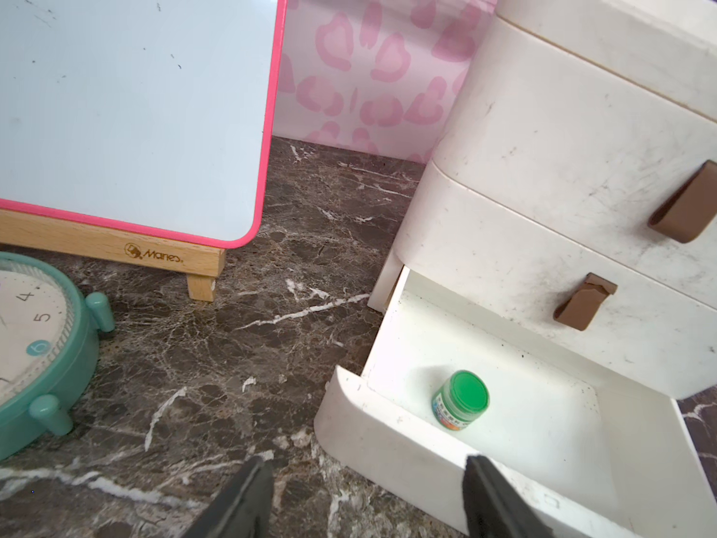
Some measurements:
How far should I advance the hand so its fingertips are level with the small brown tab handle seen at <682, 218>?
10.8 centimetres
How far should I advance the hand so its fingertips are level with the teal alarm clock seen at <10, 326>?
9.8 centimetres
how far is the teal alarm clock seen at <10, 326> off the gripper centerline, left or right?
left 21.0 centimetres
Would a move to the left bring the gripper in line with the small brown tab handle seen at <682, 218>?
no
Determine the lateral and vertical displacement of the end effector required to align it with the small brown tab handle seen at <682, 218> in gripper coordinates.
right 16.8 centimetres, up 4.1 centimetres
